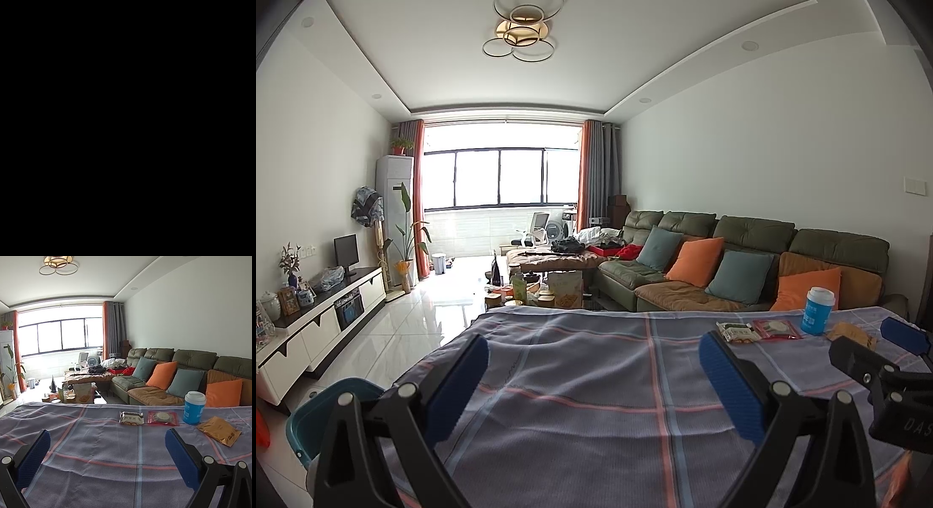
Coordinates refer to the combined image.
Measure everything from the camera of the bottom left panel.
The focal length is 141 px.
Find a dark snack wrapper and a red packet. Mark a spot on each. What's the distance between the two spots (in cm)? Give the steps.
Dark snack wrapper: pixel (131, 418), depth ≈ 33.3 cm
Red packet: pixel (162, 418), depth ≈ 32.5 cm
Gap in the image plane ≈ 7.9 cm
Depth gap = 33.3 − 32.5 = 0.8 cm
Straight-line distance = √(gap in the image plane² + depth gap²) = √(7.9² + 0.8²) = 7.9 cm
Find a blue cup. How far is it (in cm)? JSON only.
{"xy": [194, 408], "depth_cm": 27.9}
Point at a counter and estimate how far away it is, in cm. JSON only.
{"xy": [109, 461], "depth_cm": 21.2}
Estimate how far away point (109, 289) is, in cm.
259.3
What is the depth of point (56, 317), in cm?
394.3
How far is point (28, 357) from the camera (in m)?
4.086
